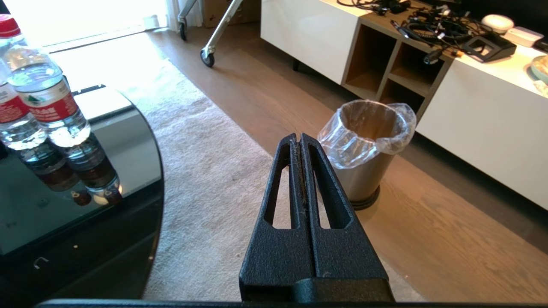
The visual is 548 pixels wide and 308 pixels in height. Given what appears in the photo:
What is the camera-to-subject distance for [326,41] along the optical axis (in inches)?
48.94

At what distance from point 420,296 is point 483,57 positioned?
2.390 ft

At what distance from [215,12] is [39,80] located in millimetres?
1769

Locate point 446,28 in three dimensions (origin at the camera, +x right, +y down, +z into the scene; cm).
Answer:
(60.1, -45.8, 96.7)

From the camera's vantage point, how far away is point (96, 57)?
1555 mm

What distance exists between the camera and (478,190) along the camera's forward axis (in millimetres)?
1050

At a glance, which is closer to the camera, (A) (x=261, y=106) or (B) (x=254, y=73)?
(A) (x=261, y=106)

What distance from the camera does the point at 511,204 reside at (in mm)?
1011

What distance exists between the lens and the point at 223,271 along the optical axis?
0.797m

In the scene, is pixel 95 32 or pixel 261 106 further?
pixel 95 32

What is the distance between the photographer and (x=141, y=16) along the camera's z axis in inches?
70.37

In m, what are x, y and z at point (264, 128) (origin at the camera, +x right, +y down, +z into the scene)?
(-0.040, -0.137, 1.233)

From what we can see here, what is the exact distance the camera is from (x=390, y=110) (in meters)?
0.850

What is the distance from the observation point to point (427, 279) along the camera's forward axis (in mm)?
817

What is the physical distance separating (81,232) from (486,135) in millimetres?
1091

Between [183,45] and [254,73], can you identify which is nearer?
[254,73]

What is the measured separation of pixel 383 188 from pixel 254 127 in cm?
58.0

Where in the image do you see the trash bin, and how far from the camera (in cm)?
[366, 149], 71.9 cm
